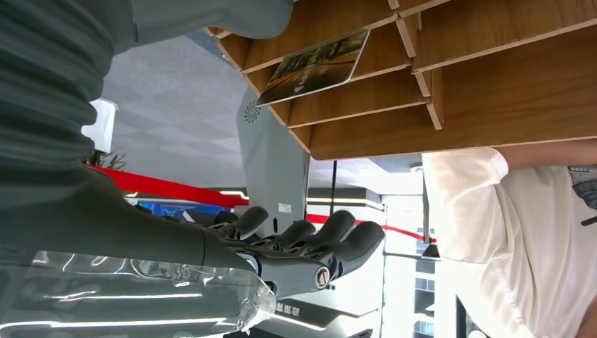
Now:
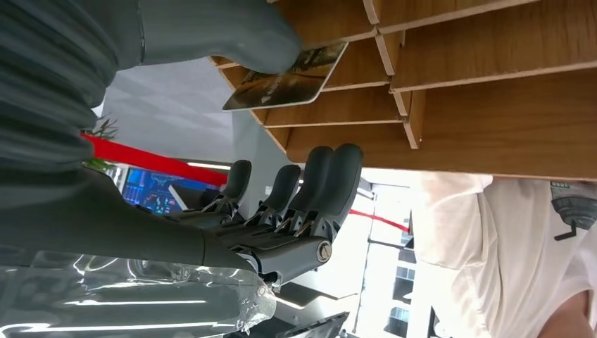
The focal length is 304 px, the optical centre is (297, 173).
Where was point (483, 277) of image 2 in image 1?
[512, 268]
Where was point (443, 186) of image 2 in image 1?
[459, 181]
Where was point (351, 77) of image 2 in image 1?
[373, 66]
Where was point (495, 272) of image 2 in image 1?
[524, 262]
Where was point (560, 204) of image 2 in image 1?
[581, 189]
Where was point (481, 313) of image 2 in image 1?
[515, 306]
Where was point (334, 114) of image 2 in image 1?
[357, 105]
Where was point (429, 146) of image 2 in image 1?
[452, 125]
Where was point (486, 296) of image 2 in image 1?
[519, 288]
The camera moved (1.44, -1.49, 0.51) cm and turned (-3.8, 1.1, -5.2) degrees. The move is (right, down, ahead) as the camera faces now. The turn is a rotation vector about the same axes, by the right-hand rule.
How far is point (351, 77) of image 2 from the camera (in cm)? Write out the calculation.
In image 1: (373, 66)
Lens distortion: small
Corrected for the turn = (373, 66) rotated by (3.8, -1.1, 5.2) degrees = (379, 51)
Shift in x = 379 - 351 = 28 px
Pixels from centre = 379 - 297 = 82 px
Depth = (focal length · move right - pixels from centre · move ahead) / shift = (304 · 1.44 - 82 · 0.51) / 28 = (437.76 - 41.82) / 28 = 395.94 / 28 = 14.1 cm
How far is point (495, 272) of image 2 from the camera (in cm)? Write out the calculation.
In image 1: (524, 262)
Lens distortion: small
Corrected for the turn = (524, 262) rotated by (3.8, -1.1, 5.2) degrees = (503, 259)
Shift in y = 259 - 272 = -13 px
Pixels from centre = 259 - 173 = 86 px
Depth = (focal length · move down - pixels from centre · move ahead) / shift = (304 · (-1.49) - 86 · 0.51) / (-13) = (-452.96 - 43.86) / (-13) = -496.82 / (-13) = 38.2 cm
